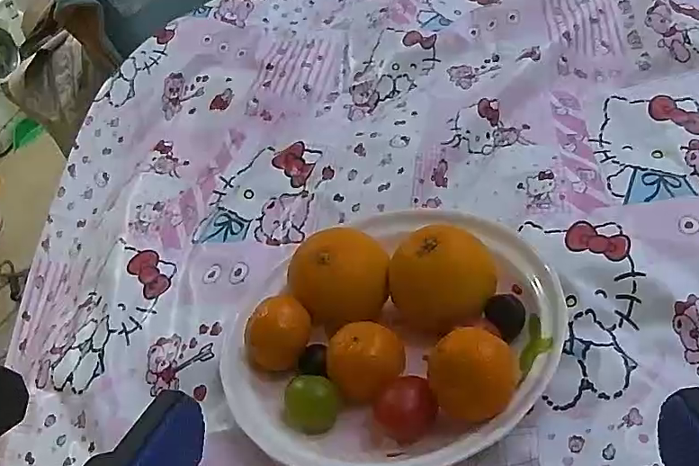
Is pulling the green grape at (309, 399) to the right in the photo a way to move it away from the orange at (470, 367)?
no
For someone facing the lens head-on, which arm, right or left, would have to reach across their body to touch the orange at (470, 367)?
right
